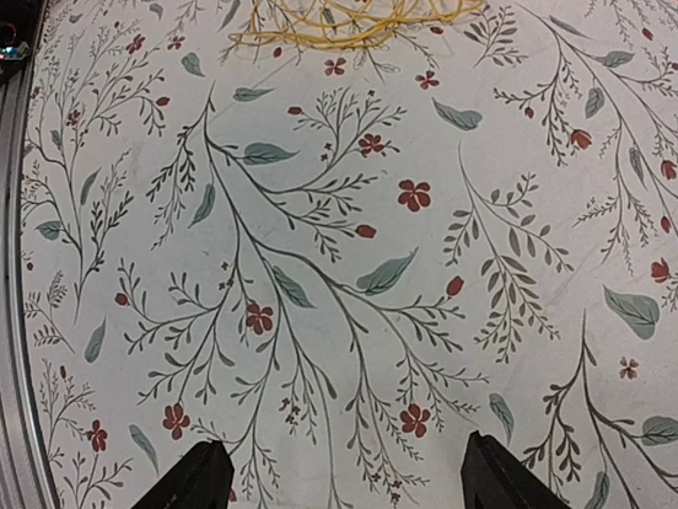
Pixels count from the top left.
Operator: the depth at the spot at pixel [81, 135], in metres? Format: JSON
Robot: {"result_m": 0.267}
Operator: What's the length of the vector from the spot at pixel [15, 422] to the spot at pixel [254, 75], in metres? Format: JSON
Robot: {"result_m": 0.296}
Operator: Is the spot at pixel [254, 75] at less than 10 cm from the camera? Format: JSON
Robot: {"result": false}
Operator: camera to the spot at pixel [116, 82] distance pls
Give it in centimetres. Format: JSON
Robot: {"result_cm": 27.2}
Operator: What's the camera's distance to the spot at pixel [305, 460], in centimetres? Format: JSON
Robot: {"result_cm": 18.0}
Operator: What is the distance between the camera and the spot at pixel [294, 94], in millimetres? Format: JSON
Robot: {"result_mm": 228}
